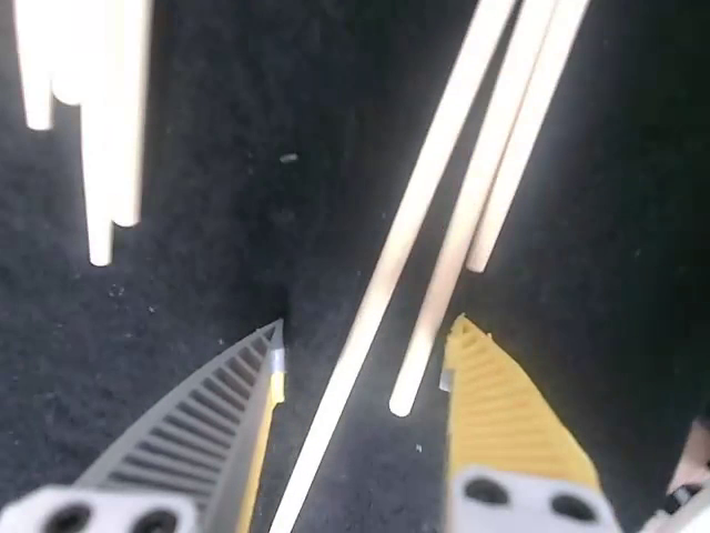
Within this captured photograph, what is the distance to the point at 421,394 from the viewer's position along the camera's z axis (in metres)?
0.143

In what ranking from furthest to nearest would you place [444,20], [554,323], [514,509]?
[554,323] > [444,20] > [514,509]

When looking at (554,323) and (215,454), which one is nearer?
(215,454)

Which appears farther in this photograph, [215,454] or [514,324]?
[514,324]

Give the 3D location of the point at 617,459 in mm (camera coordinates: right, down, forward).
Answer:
(83, 60, 152)

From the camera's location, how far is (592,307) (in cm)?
13.1

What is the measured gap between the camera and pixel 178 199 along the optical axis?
0.120m

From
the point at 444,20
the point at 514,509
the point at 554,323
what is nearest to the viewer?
the point at 514,509

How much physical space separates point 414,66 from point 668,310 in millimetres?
91

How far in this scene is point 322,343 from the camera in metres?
0.136

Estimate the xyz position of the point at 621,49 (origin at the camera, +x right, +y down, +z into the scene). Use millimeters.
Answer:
(58, -44, 106)

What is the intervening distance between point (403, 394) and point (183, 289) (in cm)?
6.7

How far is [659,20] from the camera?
0.339 feet

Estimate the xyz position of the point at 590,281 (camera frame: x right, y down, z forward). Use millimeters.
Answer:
(63, 5, 128)

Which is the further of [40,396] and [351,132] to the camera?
[40,396]

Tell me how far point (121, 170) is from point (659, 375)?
0.150 m

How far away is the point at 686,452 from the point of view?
152 millimetres

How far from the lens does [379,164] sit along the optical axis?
116mm

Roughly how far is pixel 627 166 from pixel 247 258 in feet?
0.301

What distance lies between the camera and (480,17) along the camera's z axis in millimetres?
103

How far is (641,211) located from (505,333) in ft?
0.144

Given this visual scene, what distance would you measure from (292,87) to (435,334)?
0.072 m

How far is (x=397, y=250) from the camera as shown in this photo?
125 millimetres
